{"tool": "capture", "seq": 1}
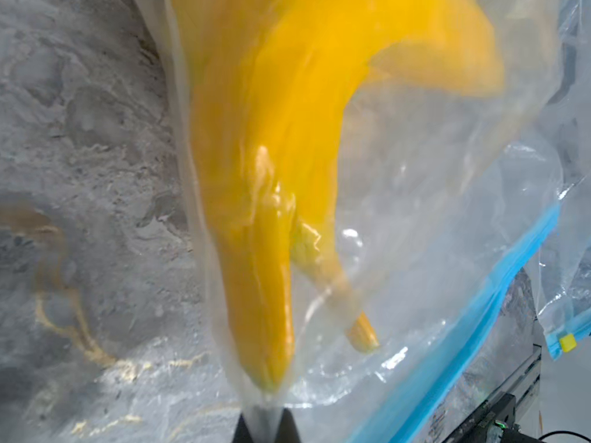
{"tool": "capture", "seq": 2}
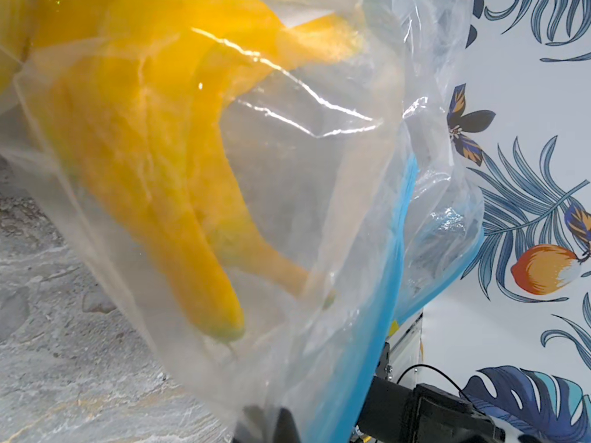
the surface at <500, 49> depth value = 0.651m
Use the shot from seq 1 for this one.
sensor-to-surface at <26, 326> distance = 0.100m
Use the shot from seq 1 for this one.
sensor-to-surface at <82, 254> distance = 0.109m
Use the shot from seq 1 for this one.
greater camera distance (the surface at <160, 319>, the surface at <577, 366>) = the surface at <577, 366>
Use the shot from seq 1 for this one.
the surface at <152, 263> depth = 0.126m
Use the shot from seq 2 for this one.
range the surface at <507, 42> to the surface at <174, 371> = 0.685m
